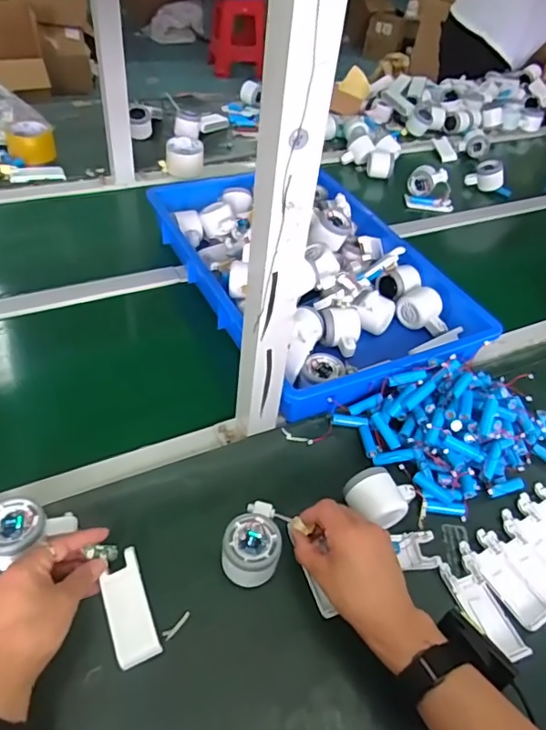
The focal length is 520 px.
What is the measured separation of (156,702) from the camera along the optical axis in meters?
0.462

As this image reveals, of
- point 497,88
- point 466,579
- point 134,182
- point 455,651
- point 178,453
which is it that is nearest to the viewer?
point 455,651

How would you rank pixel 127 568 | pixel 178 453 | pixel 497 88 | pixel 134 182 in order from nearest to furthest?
pixel 127 568, pixel 178 453, pixel 134 182, pixel 497 88

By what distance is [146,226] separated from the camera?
122.2cm

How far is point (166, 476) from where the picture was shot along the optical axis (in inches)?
24.47

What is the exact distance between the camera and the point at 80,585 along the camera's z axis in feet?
1.580

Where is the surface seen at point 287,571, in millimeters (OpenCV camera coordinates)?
(16, 219, 552)

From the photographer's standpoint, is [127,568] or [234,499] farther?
[234,499]

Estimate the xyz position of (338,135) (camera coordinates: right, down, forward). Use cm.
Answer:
(18.2, -63.6, 144.0)

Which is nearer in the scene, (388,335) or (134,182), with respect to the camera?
(388,335)

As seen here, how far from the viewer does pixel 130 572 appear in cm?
51.6

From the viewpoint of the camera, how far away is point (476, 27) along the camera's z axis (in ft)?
6.332

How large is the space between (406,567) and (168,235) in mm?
660

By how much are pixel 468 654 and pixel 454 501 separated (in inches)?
7.91

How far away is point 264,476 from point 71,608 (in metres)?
0.250

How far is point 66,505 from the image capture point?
1.916 ft

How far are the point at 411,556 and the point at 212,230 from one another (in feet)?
2.073

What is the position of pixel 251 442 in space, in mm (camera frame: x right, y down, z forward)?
(-28, 98, 663)

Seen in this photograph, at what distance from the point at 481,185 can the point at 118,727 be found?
1.341m

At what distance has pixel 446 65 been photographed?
7.036 ft

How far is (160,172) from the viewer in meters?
1.196

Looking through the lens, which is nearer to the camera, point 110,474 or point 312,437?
point 110,474

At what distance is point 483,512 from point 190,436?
374mm
